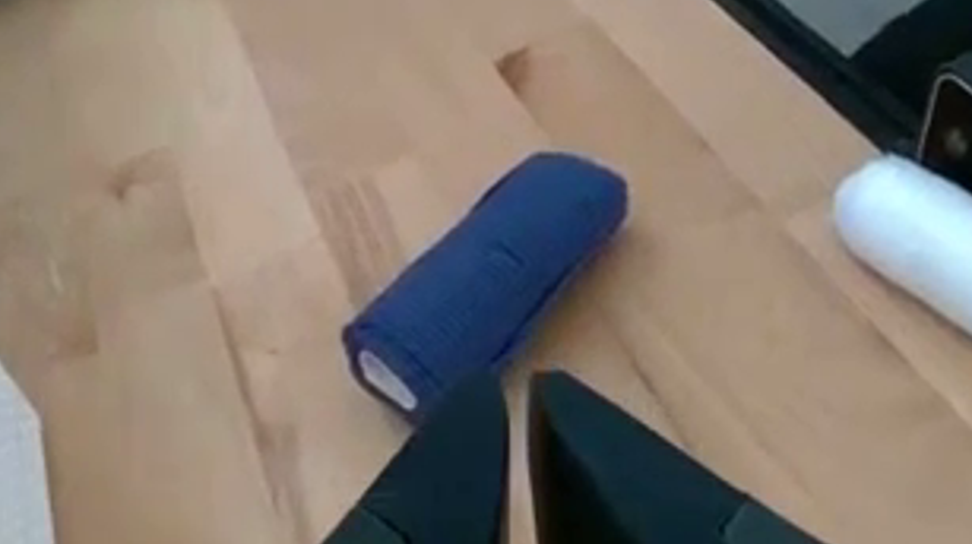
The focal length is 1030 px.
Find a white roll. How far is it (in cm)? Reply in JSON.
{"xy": [922, 232], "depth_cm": 28.8}
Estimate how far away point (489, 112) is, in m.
0.41
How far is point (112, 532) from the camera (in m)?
0.33
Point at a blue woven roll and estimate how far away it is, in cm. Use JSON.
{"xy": [438, 330], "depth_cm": 30.3}
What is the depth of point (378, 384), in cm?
31.4
